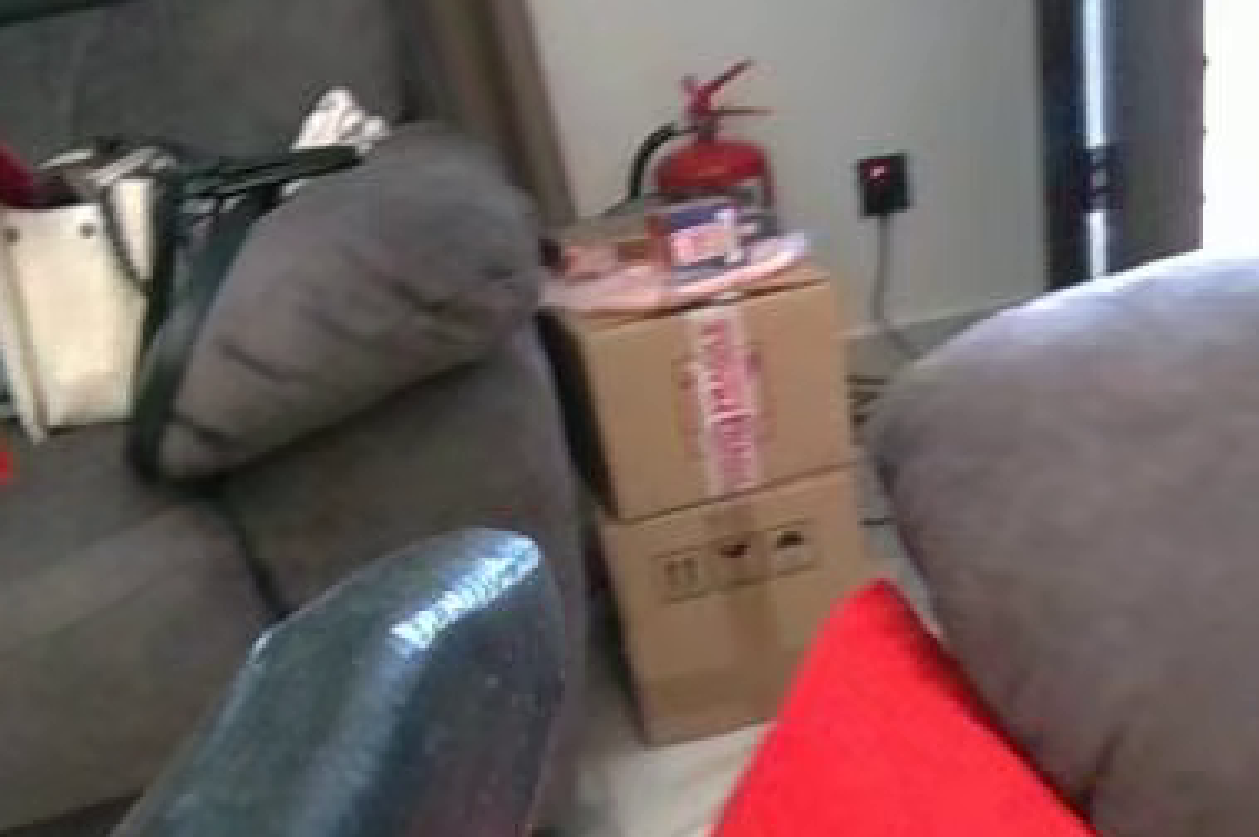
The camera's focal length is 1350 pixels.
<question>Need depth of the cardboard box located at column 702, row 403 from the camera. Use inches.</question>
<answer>Approximately 44.5 in.</answer>
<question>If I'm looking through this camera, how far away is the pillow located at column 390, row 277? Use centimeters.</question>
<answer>It's 83.9 cm away.</answer>
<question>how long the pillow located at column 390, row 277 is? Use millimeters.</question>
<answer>It comes to about 242 mm.</answer>
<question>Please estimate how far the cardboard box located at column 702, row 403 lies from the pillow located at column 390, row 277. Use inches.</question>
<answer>Approximately 13.3 in.</answer>
